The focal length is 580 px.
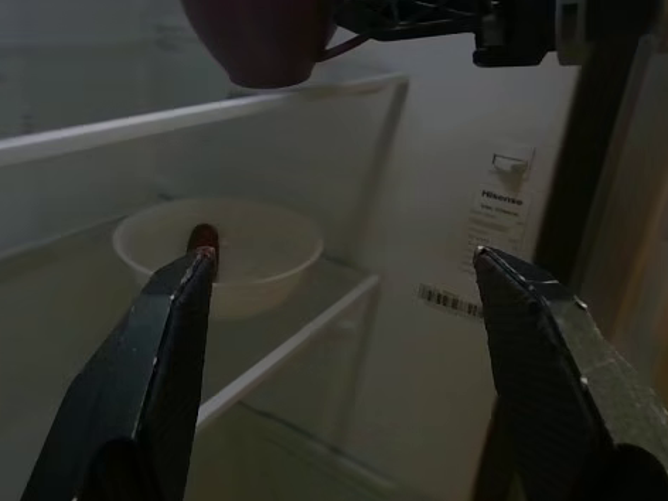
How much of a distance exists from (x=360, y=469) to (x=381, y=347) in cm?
13.5

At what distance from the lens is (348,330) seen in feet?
1.670

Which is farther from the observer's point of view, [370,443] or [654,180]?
[370,443]

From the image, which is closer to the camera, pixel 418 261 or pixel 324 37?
pixel 324 37

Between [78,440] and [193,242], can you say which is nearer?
[78,440]

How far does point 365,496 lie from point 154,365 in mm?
533

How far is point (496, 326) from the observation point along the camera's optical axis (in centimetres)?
9.6

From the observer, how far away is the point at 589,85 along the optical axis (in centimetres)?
36.6

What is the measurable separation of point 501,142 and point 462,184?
4.2cm

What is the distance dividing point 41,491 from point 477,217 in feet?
1.292

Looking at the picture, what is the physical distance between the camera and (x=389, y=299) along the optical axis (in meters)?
0.482

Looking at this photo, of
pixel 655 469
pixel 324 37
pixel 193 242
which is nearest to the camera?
pixel 655 469

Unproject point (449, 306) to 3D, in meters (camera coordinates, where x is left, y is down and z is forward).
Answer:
(-0.091, 0.043, 0.460)

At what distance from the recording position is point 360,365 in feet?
1.693

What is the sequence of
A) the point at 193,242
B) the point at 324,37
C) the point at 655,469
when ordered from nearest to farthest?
the point at 655,469 < the point at 324,37 < the point at 193,242

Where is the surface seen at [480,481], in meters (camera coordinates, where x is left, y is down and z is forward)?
(-0.124, 0.196, 0.505)

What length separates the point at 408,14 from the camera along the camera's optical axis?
24.8cm

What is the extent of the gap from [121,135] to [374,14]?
12.8 cm

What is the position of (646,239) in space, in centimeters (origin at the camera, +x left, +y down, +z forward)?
(-20.3, -0.7, 37.9)

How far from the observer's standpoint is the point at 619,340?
1.334ft

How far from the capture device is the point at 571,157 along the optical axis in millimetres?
386

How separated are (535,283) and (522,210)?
34.1 centimetres

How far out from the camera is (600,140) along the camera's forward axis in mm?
375
